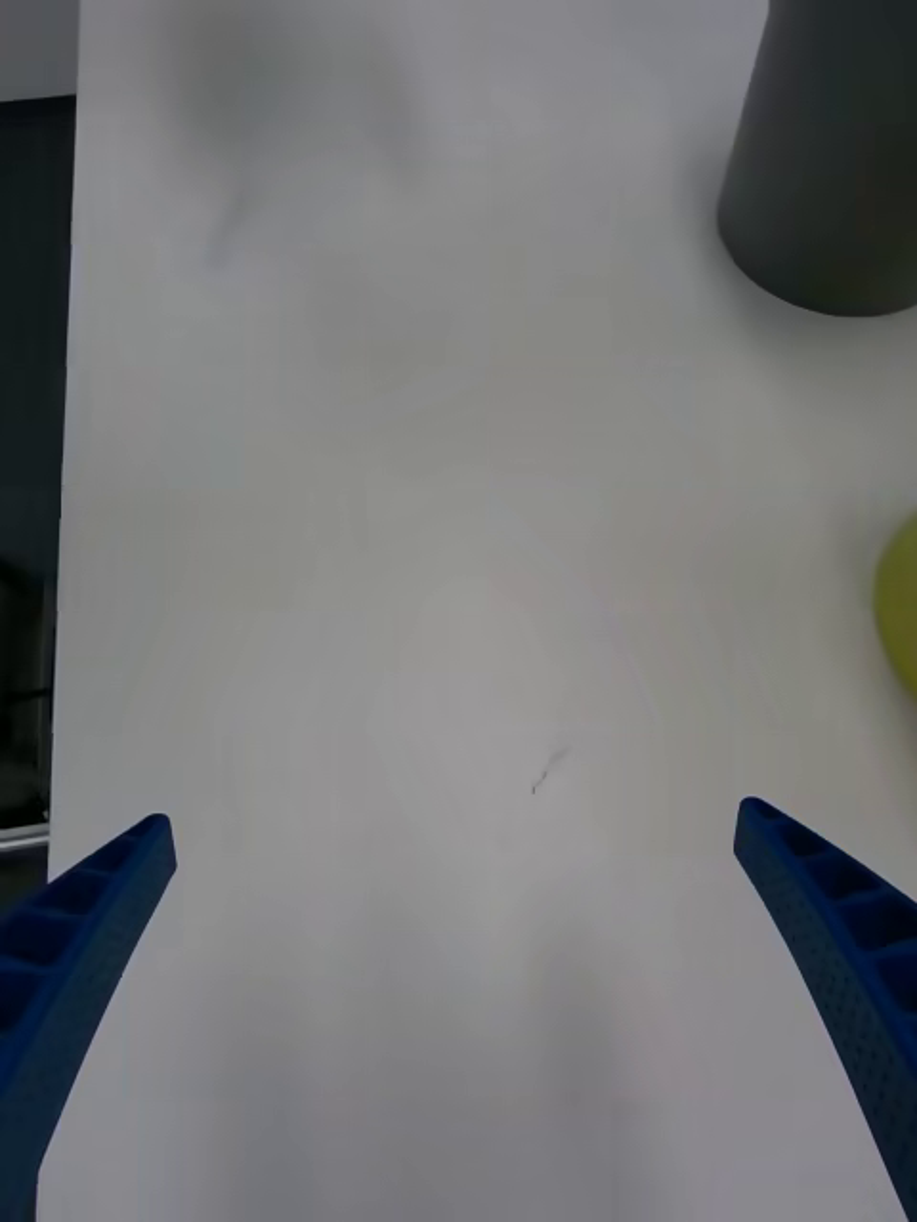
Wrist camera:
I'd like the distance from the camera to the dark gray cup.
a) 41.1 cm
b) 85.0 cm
a
